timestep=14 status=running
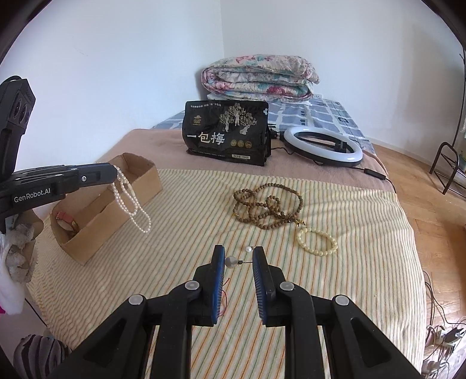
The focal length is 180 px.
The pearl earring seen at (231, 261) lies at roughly 0.148 m from the camera.
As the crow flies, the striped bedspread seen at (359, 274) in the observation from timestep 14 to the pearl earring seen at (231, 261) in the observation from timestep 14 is 0.206 m.
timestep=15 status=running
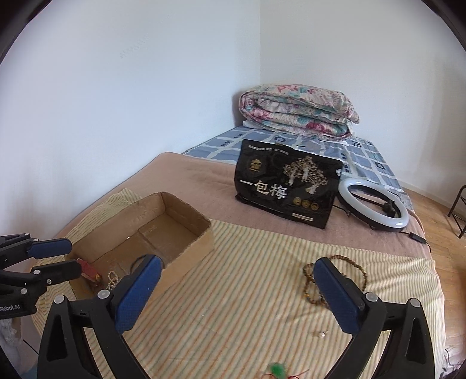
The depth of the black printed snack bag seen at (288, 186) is 0.387 m.
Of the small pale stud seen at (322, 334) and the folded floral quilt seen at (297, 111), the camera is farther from the folded floral quilt.
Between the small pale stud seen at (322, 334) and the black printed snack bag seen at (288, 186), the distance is 0.298 m.
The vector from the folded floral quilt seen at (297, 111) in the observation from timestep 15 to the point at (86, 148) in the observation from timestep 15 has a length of 1.056 m.
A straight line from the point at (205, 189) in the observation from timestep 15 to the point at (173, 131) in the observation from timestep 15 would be 0.382 m long.
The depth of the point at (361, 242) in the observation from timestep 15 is 0.321 m.
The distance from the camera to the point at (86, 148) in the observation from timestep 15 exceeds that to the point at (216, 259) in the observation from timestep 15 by 0.097 m.
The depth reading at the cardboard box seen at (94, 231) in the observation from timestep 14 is 0.249 m.
